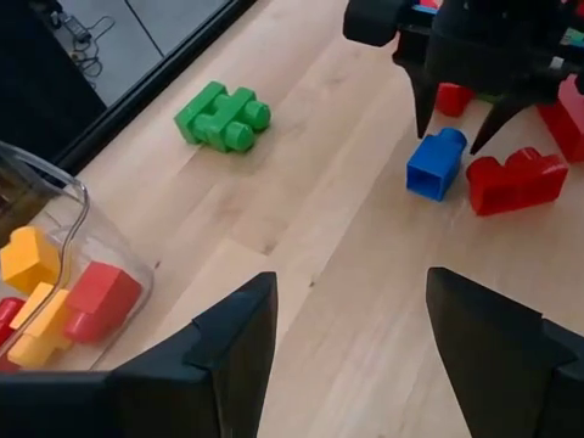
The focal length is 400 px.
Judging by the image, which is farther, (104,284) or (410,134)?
(410,134)

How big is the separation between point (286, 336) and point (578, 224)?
234 mm

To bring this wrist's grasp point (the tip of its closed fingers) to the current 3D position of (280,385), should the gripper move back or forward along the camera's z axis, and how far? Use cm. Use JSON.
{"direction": "forward", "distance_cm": 15.9}

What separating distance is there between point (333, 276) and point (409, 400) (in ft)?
0.334

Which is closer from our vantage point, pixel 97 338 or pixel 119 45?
pixel 97 338

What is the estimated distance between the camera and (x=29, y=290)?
339 millimetres

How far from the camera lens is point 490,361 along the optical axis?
0.229ft

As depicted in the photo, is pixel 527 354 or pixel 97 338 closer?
pixel 527 354

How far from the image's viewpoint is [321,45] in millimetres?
484

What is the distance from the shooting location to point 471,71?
0.207 m

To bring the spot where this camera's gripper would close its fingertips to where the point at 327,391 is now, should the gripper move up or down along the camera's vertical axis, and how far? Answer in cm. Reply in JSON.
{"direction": "down", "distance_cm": 9.4}

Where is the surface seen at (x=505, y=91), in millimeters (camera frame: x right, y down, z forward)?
(117, -69, 209)

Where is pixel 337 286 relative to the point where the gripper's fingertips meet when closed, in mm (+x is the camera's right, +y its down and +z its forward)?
(20, 31, 190)

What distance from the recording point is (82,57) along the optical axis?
2.466 meters

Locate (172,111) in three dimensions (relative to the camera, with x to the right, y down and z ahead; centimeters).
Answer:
(-14.0, -12.6, 47.1)

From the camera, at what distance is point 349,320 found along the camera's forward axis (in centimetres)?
28.2

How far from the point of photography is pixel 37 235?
1.180 ft

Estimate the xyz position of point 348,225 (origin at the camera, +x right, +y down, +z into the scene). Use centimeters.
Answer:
(4.8, 0.6, 32.8)

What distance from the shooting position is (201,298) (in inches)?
12.57

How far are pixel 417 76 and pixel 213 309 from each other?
258 mm

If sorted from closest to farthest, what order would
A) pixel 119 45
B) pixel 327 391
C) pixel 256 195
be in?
pixel 327 391, pixel 256 195, pixel 119 45

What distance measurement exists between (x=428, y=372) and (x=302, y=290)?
0.351 ft

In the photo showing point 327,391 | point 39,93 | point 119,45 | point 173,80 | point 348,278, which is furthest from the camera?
point 119,45

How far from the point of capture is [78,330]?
0.296 meters

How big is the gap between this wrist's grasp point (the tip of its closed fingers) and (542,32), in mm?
182

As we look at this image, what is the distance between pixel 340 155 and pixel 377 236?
0.323 feet

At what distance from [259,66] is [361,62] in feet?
0.412
